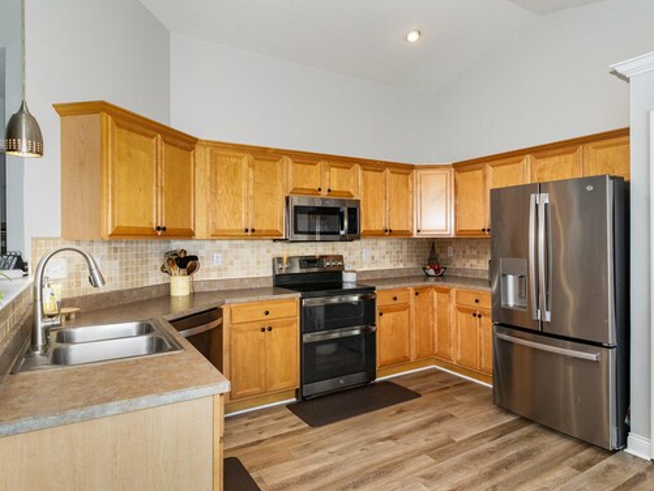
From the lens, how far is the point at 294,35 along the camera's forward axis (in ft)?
12.9

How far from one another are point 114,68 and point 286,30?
1.51 m

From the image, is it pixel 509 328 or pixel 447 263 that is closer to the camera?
pixel 509 328

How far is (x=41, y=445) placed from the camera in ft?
4.13

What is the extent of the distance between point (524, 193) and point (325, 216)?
180cm

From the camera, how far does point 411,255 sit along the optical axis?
516 centimetres

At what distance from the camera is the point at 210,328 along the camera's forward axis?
3.16 metres

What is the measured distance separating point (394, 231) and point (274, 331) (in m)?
1.77

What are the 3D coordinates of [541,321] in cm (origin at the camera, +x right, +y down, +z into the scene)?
(156, 55, 299)

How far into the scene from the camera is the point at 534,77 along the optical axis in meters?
4.09

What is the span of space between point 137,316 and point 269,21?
2661 millimetres

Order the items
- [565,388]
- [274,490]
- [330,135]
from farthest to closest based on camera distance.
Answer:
1. [330,135]
2. [565,388]
3. [274,490]

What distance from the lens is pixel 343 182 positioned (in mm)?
4274

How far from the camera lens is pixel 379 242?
490 cm

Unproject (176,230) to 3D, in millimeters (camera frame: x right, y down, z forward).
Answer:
(-1121, -112, 3276)

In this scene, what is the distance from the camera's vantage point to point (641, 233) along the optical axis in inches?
102

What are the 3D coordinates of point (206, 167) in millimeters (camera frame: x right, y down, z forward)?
(-982, -640, 3584)

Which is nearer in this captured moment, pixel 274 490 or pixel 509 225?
pixel 274 490

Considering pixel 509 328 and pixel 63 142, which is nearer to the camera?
pixel 63 142

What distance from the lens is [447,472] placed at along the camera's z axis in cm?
251

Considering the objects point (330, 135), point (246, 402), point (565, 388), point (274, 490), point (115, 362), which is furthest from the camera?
point (330, 135)

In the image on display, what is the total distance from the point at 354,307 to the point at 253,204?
1.29 meters

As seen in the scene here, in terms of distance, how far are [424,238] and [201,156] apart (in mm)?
2715
